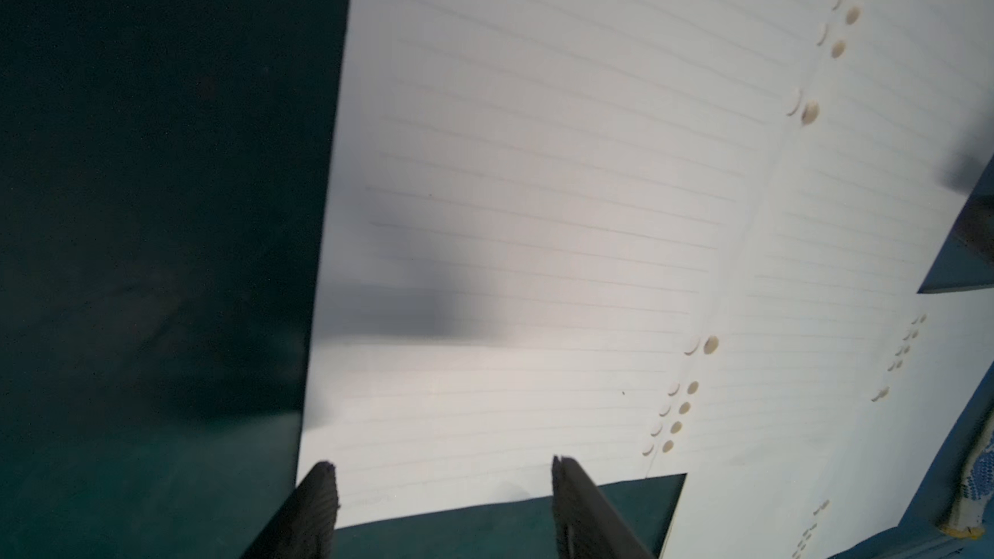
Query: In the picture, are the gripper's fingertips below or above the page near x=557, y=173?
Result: In the picture, the gripper's fingertips are below the page near x=557, y=173.
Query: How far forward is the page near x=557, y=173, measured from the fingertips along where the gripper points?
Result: About 4.5 centimeters.
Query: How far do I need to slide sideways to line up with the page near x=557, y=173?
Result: That's 3.2 centimeters to the right.
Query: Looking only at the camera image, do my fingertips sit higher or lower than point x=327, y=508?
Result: In the camera image, the fingertips appear higher than point x=327, y=508.
